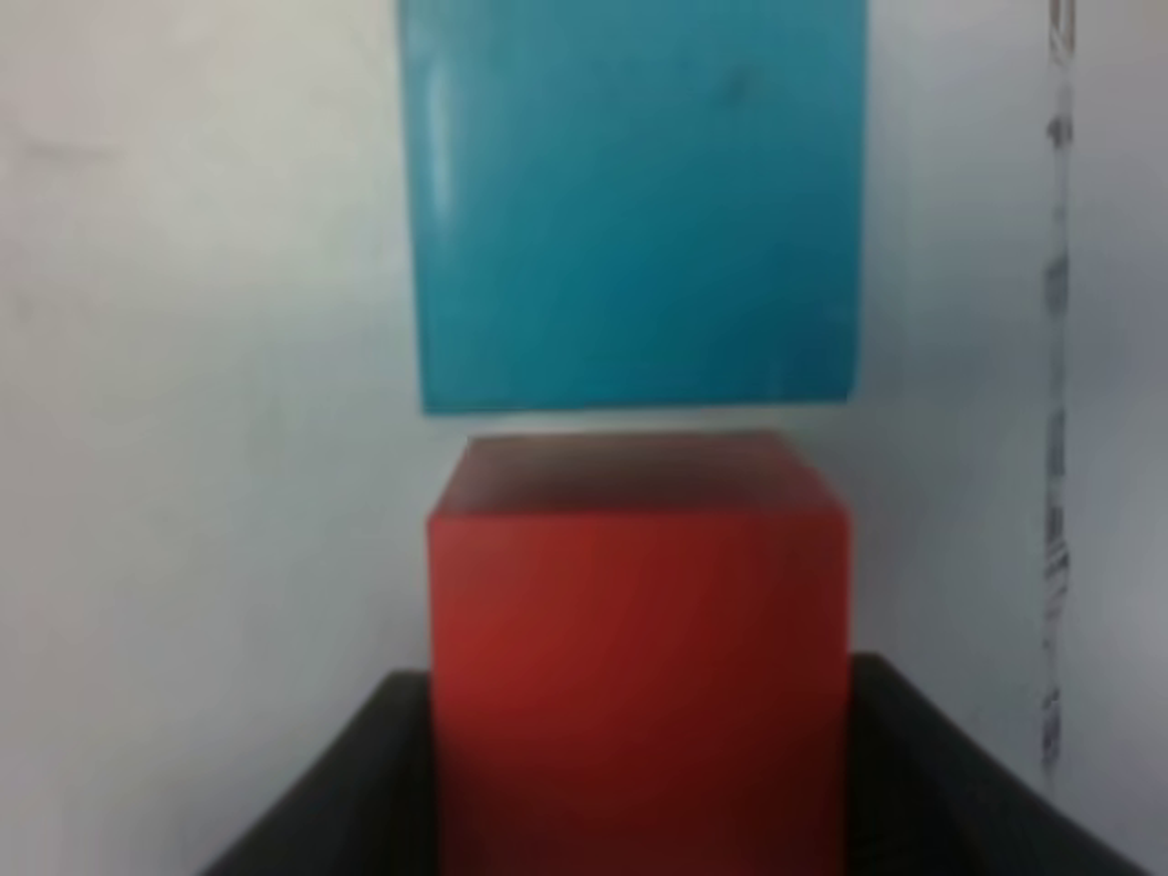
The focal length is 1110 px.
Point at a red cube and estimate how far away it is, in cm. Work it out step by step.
Pixel: (639, 639)
Edge pixels: (433, 655), (845, 655)
Size in the image = 845 - 433 = 412 px
Physical size ~ 3.8 cm
Depth = focal length * physical size / size in the image = 1110 * 3.8 / 412 = 10.2 cm
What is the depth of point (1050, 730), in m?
0.097
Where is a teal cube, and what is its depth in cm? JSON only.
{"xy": [637, 203], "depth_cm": 9.8}
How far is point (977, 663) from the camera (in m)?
0.147
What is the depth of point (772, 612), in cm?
10.2
